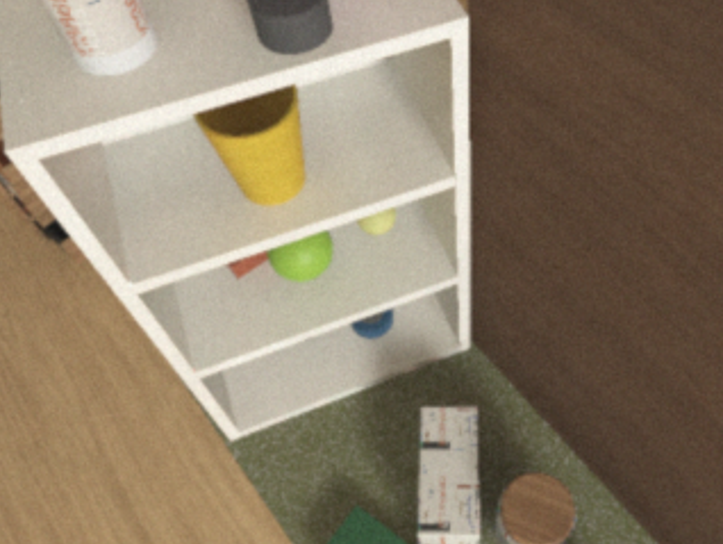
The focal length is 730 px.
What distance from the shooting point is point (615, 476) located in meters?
0.737

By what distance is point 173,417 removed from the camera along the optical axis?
1684 mm

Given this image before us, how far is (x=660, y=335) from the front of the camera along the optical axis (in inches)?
20.00

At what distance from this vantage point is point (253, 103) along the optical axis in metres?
0.601

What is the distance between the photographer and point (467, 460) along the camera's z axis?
74.2 centimetres

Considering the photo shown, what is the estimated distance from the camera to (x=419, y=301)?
91.9 centimetres

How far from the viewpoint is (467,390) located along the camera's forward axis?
2.821 feet

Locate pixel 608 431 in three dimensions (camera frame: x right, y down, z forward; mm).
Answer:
(239, 154, 686)

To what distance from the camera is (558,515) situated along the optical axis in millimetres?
673

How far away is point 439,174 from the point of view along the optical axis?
61.5 centimetres

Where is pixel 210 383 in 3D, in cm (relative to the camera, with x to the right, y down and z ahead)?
(-15.2, 11.6, 78.8)
